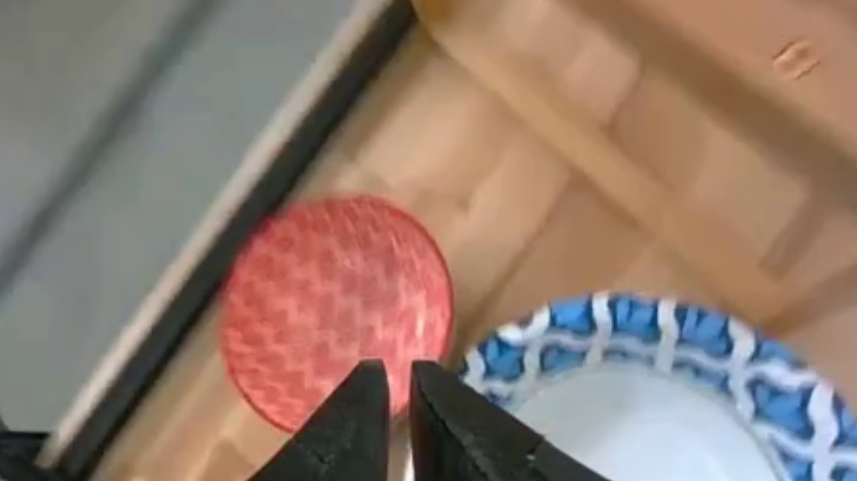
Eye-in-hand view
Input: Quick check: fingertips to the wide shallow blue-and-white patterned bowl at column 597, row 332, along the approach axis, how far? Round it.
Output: It's 15 centimeters.
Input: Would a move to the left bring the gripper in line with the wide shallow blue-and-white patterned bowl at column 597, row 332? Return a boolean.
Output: False
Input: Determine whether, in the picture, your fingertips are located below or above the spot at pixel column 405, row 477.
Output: In the picture, the fingertips are above the spot at pixel column 405, row 477.
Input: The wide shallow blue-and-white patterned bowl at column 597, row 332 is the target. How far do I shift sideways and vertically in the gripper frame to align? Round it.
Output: It's 10 centimeters to the right and 6 centimeters down in the gripper's frame.
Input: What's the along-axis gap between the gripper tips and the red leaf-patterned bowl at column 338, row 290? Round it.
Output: 22 centimeters along the approach axis.
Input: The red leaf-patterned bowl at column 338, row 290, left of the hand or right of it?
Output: I'm going with left.
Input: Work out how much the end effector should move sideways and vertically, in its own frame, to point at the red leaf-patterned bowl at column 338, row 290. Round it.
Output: The sideways and vertical offset from the gripper's axis to the red leaf-patterned bowl at column 338, row 290 is 1 centimeter to the left and 7 centimeters down.
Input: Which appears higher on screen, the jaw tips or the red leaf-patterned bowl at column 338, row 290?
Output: The red leaf-patterned bowl at column 338, row 290 is higher in the image.
